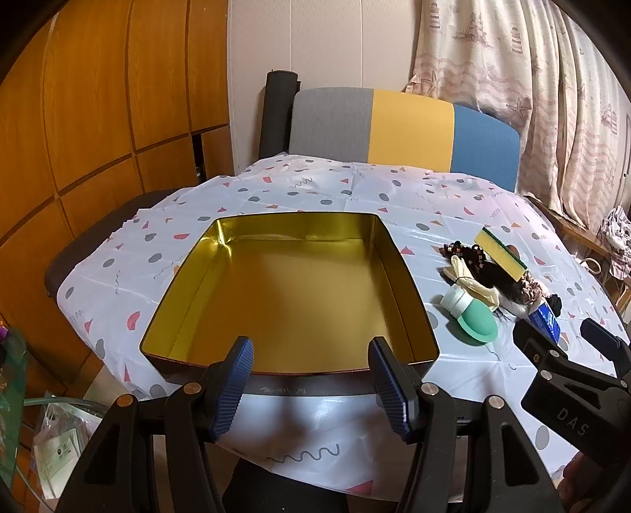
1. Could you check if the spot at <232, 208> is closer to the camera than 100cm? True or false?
True.
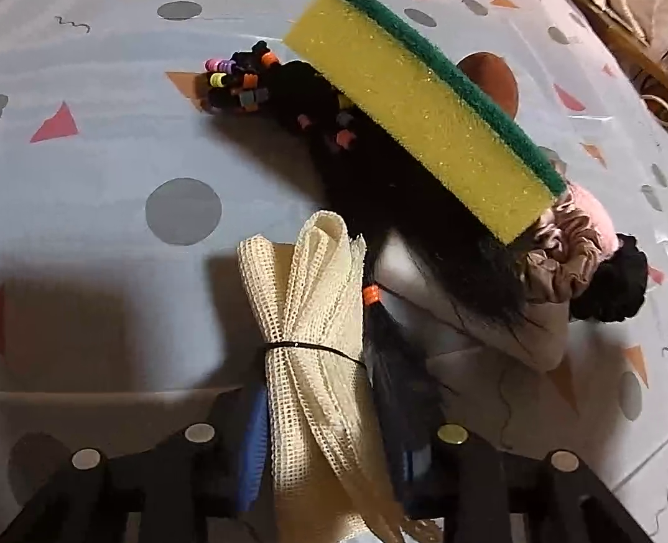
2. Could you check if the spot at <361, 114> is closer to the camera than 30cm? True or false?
True.
